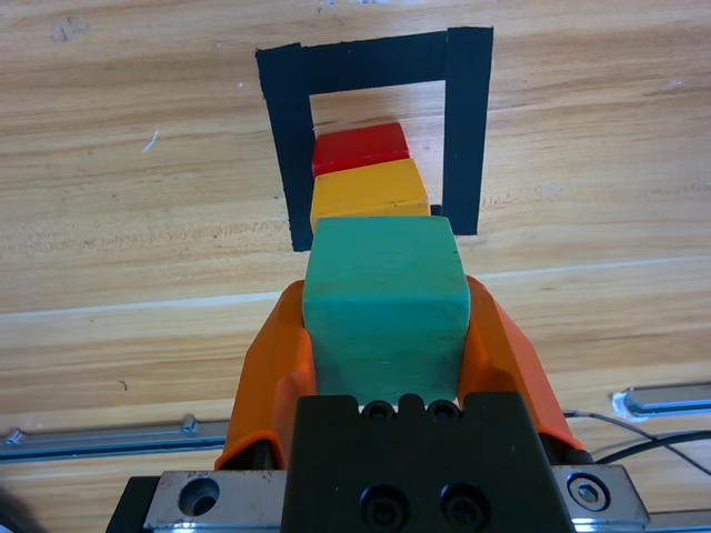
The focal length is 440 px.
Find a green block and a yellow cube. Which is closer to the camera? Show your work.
Green block: at (386, 291), depth ≈ 10.9 cm
Yellow cube: at (383, 189), depth ≈ 15.6 cm
Compare the depths: 10.9 < 15.6
Closer: green block
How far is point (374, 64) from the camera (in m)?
0.193
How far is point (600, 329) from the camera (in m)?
0.285
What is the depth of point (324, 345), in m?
0.116
